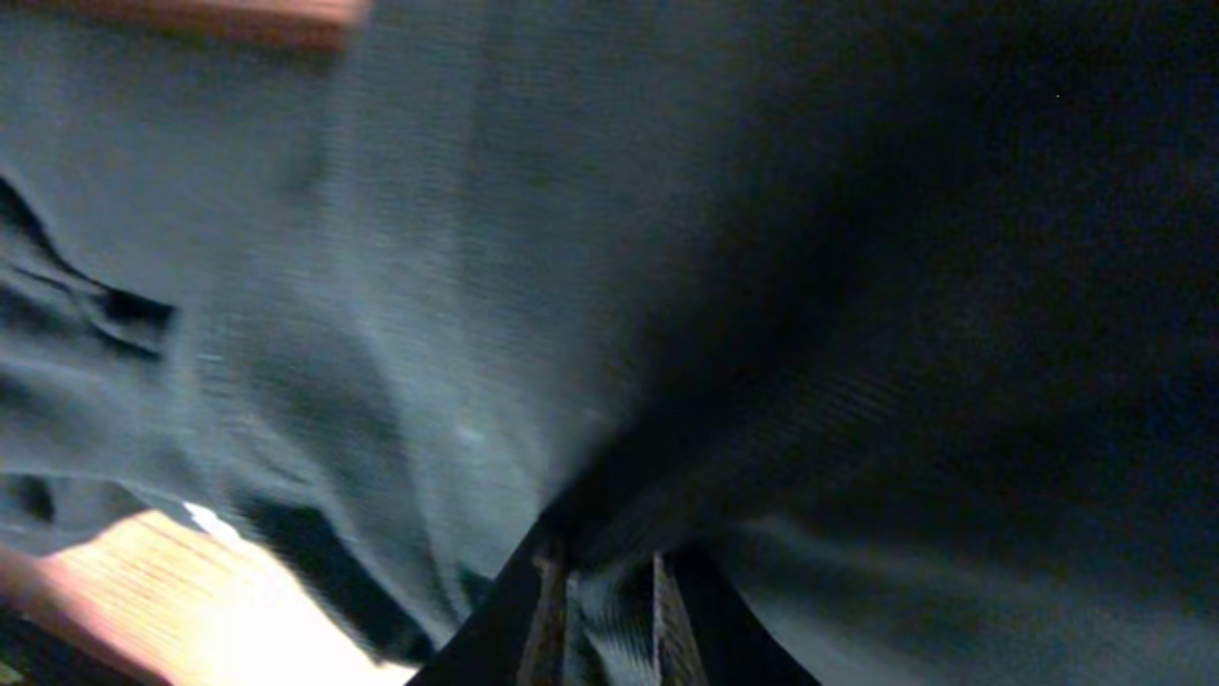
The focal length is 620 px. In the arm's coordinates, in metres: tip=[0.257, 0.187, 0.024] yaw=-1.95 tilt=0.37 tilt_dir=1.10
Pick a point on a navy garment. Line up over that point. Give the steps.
Navy garment: pixel (759, 258)
Where the gripper would land: (652, 476)
Gap right in the image: about 0.016 m
Gap up in the image: about 0.044 m
Image right, in the arm's axes = (cos(yaw), sin(yaw)) = (cos(-1.95), sin(-1.95)) = (-0.370, -0.929)
Image up, in the arm's axes = (-sin(yaw), cos(yaw)) = (0.929, -0.370)
Move = gap right * image right + gap up * image up = 0.016 * (-0.370, -0.929) + 0.044 * (0.929, -0.370) = (0.035, -0.031) m
Target = tip + move = (0.257, 0.187) + (0.035, -0.031) = (0.292, 0.156) m
Length of the move = sqrt(0.035^2 + (-0.031)^2) = 0.047 m
Lined up before moving (within 0.02 m)? 0.047 >= 0.02, so no
